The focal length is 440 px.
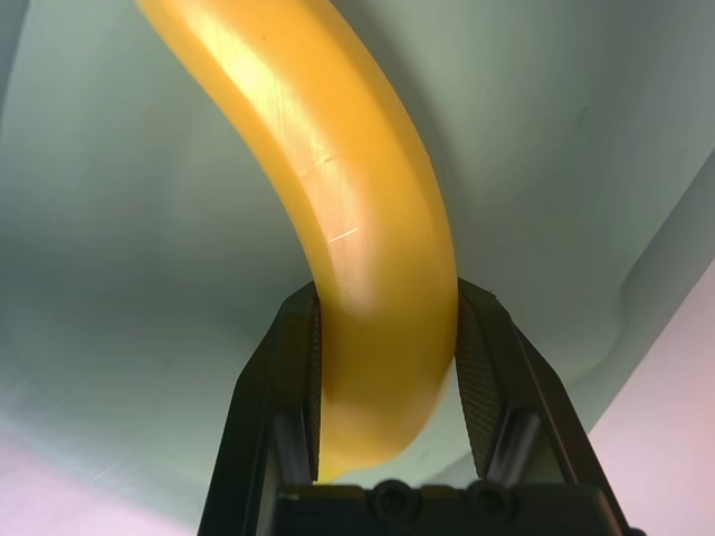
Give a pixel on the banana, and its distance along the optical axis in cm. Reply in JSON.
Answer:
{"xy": [334, 180], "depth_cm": 9.8}

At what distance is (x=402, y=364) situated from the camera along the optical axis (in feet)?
0.367

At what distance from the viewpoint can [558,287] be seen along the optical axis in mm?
131

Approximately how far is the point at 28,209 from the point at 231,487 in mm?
106

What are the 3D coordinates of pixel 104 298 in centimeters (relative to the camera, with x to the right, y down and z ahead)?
(-7.5, 0.9, 13.2)

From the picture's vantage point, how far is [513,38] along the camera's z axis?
4.41 inches

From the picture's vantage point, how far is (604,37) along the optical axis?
4.41 inches

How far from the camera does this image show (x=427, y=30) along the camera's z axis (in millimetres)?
112

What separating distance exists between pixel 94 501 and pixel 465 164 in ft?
0.554

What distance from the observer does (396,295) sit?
0.342 feet

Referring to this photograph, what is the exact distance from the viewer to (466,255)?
0.130m

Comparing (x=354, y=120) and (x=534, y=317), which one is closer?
(x=354, y=120)

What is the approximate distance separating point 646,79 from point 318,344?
0.109m

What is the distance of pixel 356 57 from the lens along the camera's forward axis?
0.095 meters

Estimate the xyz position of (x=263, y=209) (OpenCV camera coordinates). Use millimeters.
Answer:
(-25, -17, 127)

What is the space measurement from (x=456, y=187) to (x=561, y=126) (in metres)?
0.032
